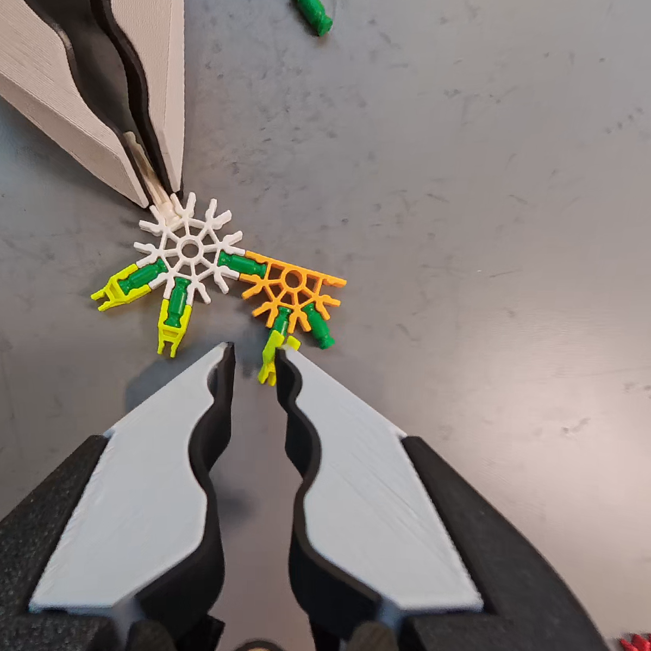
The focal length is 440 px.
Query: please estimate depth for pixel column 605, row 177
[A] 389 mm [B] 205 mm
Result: B
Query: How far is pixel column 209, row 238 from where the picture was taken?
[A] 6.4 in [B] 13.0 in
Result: A
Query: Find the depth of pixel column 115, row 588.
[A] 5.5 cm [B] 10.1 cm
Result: A
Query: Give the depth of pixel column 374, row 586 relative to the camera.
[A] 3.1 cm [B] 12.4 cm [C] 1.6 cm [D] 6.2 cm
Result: D
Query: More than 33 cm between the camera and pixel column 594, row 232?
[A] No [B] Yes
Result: A
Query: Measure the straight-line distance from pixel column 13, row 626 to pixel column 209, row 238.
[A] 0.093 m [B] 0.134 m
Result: B
